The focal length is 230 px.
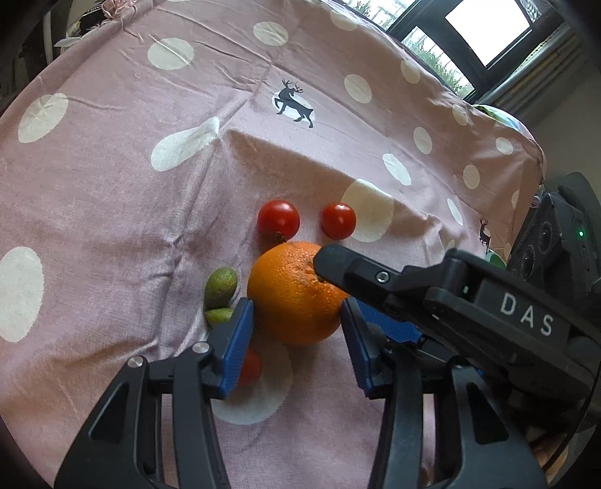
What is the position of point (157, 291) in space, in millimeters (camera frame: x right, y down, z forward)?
(-68, 22, 93)

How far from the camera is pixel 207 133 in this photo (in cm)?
15.2

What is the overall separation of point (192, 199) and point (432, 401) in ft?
0.86

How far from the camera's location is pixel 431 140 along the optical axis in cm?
44.5

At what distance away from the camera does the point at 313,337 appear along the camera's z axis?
119 mm

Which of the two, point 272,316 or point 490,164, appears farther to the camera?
point 490,164

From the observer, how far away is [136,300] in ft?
0.28

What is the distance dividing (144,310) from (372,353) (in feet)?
0.32

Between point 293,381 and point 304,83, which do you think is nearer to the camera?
point 293,381

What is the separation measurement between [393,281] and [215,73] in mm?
317

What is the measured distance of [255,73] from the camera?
259mm

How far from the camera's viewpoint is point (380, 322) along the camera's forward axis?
0.13 metres

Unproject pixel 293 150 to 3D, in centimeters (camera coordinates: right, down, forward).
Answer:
(-0.7, -8.3, 19.0)

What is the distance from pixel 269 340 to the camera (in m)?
0.14

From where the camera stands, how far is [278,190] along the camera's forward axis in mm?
188

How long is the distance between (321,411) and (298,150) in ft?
0.69

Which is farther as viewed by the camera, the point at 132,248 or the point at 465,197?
the point at 465,197
